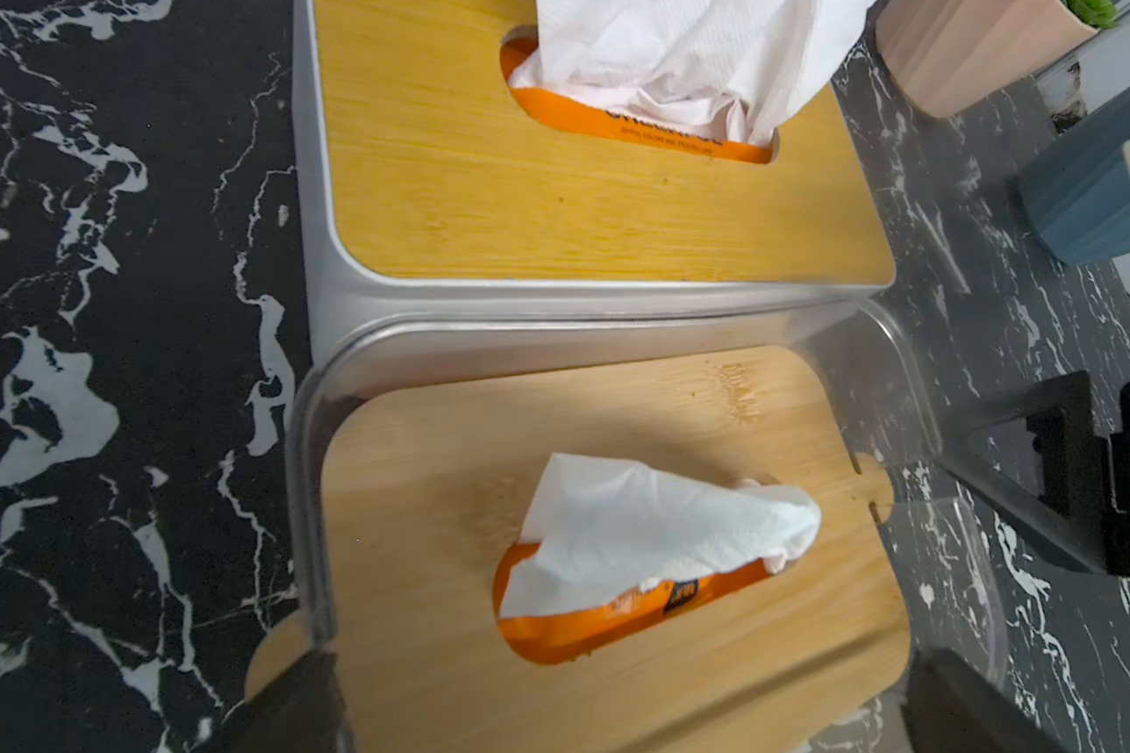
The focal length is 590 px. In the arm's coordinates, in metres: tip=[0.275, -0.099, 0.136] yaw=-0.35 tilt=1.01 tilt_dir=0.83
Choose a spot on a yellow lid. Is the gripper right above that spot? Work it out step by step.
Yellow lid: pixel (473, 194)
Spot straight below the gripper: (504, 668)
Gap right in the image ≈ -0.029 m
Gap up in the image ≈ 0.102 m
Image right, in the arm's axes = (cos(yaw), sin(yaw)) = (cos(-0.35), sin(-0.35)) = (0.939, -0.343)
Image up, in the arm's axes = (-sin(yaw), cos(yaw)) = (0.343, 0.939)
Move = gap right × image right + gap up × image up = -0.029 × (0.939, -0.343) + 0.102 × (0.343, 0.939) = (0.008, 0.106) m
Target = tip + move = (0.275, -0.099) + (0.008, 0.106) = (0.283, 0.007) m
Distance to move = √(0.008² + 0.106²) = 0.106 m
Lined up (within 0.02 m)? 0.106 ≥ 0.02, so no
